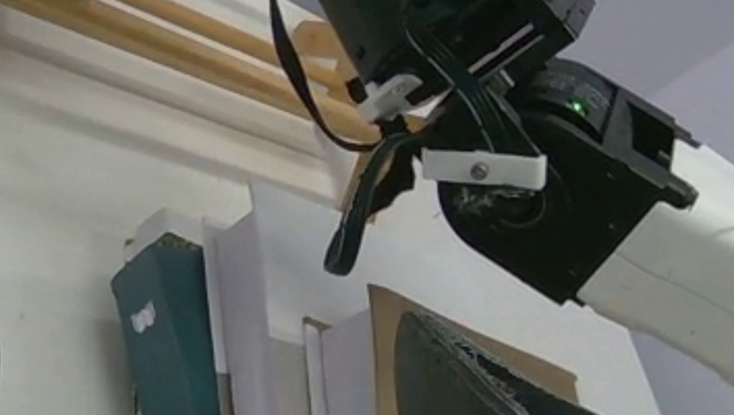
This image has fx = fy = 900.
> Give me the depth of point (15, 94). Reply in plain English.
The depth is 51.8 centimetres.
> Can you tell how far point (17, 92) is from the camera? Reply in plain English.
Close to 52.2 centimetres.
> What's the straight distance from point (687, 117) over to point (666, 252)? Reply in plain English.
It comes to 80.9 centimetres.
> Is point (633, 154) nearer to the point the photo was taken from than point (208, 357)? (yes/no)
Yes.
